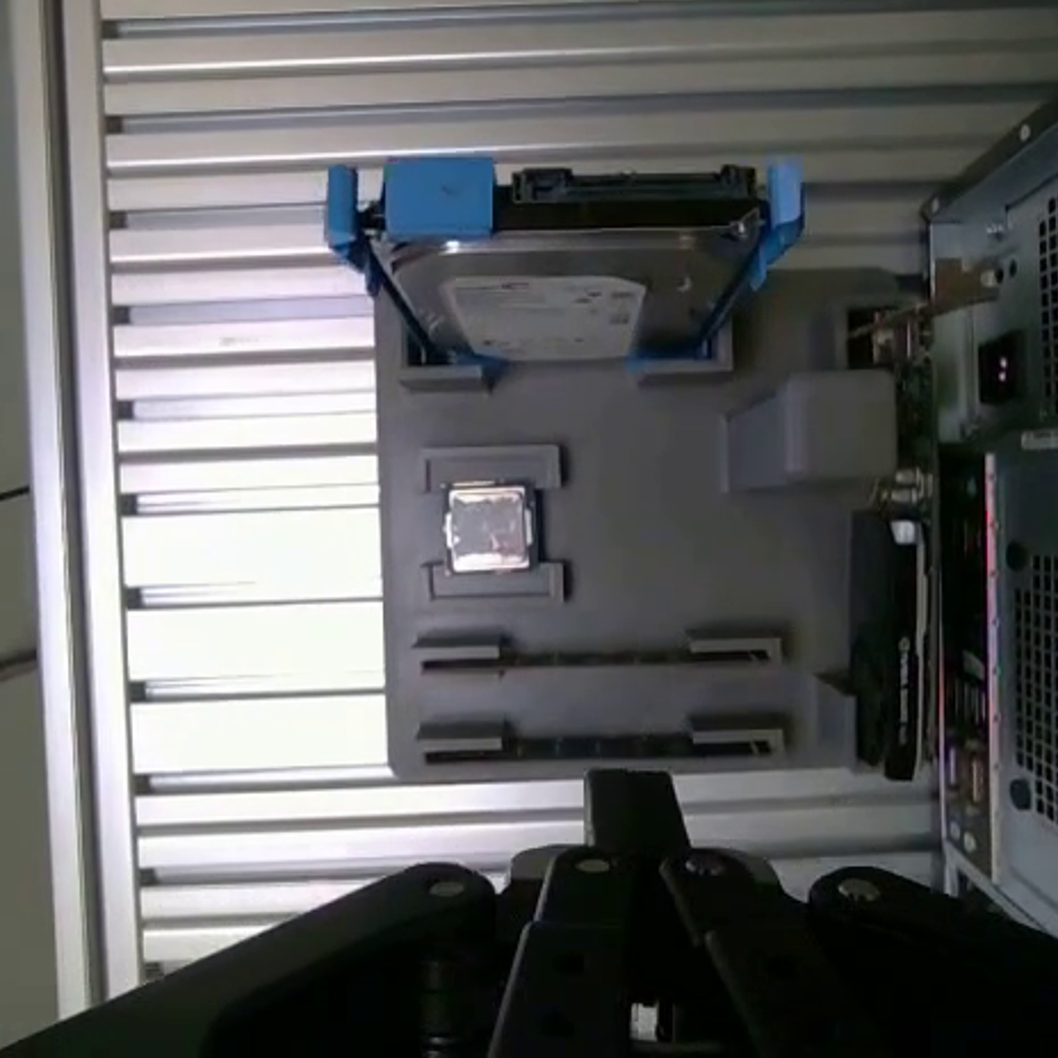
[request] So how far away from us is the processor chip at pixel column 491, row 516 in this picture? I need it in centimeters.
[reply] 35.7 cm.
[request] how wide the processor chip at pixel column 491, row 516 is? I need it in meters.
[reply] 0.034 m.
